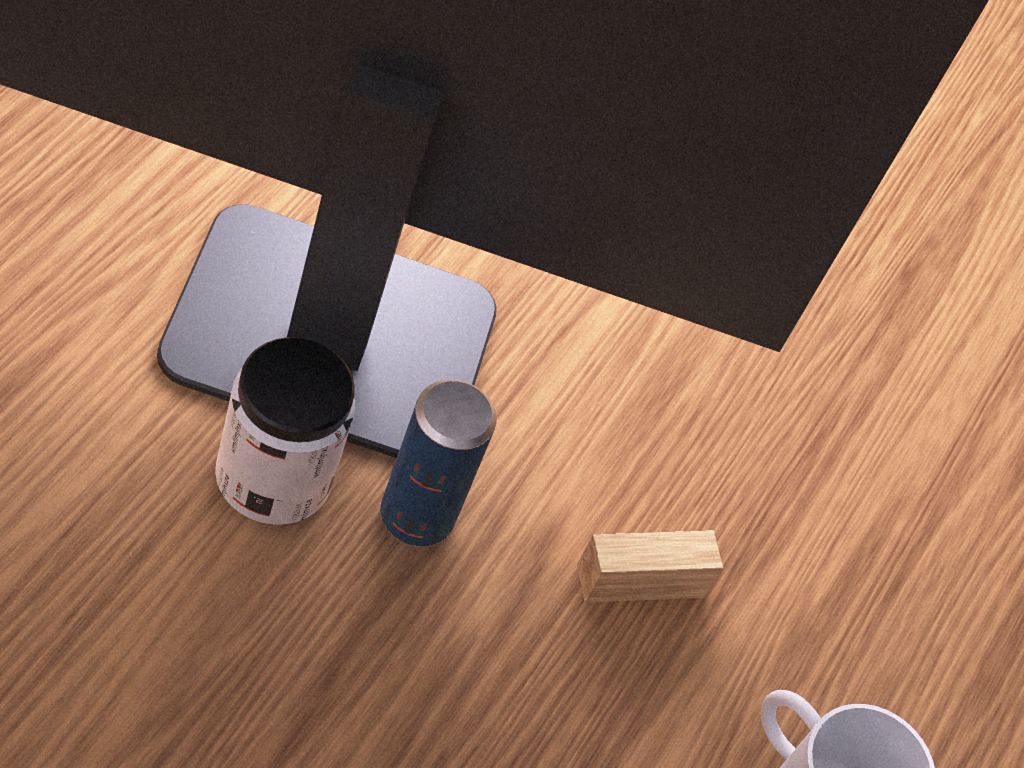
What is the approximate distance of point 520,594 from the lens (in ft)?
4.498

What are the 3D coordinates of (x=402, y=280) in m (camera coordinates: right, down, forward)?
(-0.081, -0.077, 1.487)

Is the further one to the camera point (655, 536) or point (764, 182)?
point (655, 536)

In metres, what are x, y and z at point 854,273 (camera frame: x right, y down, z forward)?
(0.275, -0.089, 1.611)

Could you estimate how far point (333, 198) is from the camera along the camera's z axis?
1.292 m

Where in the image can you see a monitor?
(499, 156)

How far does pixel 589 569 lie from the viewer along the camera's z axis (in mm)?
1368

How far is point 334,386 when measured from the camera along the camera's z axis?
1.288 meters

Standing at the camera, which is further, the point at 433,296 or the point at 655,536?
the point at 433,296

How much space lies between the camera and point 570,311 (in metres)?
1.521

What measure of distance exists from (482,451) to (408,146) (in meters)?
0.201

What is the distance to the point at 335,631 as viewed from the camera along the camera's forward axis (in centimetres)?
132.2

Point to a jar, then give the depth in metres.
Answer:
[285,430], 1.263 metres

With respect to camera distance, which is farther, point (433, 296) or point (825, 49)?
point (433, 296)

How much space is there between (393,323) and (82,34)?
1.056 ft

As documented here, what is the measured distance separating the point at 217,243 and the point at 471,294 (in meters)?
0.191

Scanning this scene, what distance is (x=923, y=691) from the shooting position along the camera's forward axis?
4.604 feet

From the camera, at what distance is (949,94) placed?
1758 mm

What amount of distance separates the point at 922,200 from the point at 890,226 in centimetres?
4.7
